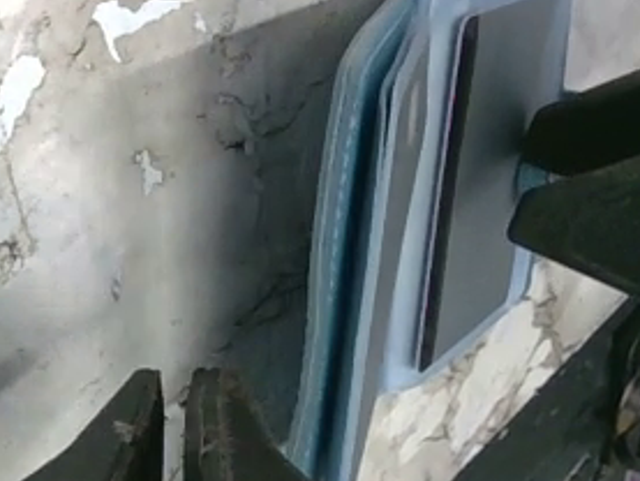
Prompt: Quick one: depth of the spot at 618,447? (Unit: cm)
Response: 44.2 cm.

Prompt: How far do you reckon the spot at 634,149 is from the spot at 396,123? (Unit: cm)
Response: 8.8 cm.

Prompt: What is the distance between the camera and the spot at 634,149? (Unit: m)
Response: 0.253 m.

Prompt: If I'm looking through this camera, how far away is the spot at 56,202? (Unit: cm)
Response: 14.7 cm.

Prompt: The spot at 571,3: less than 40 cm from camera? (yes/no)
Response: Yes.

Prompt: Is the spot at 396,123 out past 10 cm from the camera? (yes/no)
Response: Yes.

